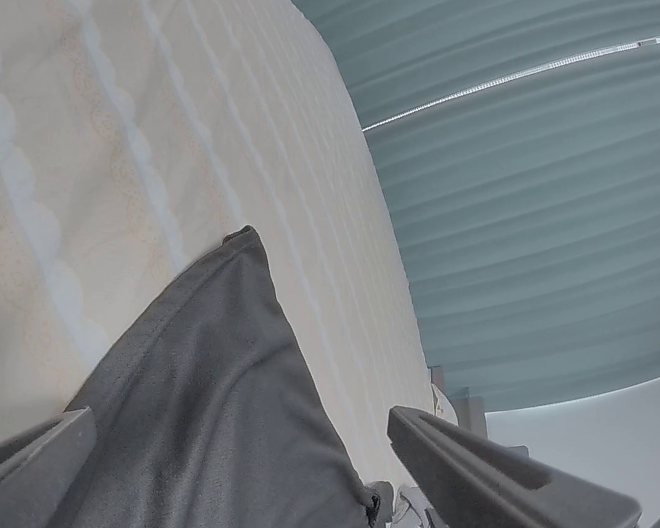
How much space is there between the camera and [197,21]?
0.245 metres

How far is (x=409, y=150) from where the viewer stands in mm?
1434

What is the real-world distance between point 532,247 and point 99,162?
169.8 cm

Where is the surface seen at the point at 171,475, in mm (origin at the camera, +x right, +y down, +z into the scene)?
(-73, 109, 130)

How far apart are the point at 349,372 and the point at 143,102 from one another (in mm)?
378

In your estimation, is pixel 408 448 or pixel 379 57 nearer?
pixel 408 448

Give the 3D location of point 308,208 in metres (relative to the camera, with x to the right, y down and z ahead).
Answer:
(-0.025, -0.069, 0.397)

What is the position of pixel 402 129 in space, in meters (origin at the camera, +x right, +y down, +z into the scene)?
(0.342, -0.592, 1.406)

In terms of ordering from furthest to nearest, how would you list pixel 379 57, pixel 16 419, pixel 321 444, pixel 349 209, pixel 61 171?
1. pixel 379 57
2. pixel 349 209
3. pixel 321 444
4. pixel 61 171
5. pixel 16 419

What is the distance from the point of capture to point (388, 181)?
1.505 metres

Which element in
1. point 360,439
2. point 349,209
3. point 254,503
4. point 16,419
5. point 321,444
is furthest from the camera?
point 349,209

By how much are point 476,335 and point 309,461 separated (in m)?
1.618

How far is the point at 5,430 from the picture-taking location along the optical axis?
0.068m

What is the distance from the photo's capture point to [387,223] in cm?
114.0

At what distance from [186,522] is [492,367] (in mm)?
1894

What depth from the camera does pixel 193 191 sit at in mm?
197

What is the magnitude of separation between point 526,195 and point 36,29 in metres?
1.660

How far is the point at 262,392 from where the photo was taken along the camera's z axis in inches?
8.43

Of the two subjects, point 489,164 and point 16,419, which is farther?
point 489,164

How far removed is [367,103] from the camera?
139.4 centimetres

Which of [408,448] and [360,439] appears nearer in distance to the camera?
[408,448]

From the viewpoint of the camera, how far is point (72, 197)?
113 mm

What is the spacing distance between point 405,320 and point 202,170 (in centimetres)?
92.3
